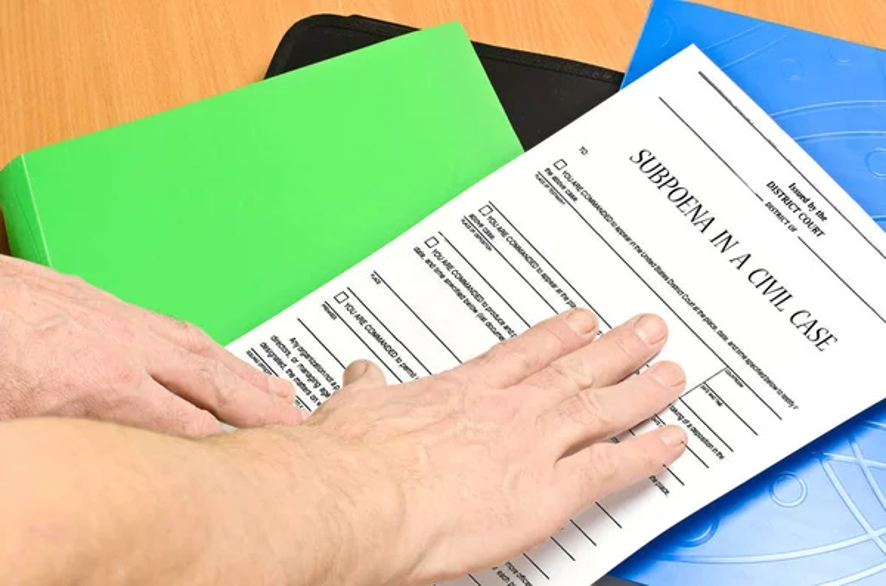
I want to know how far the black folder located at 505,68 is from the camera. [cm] About 91.0 centimeters
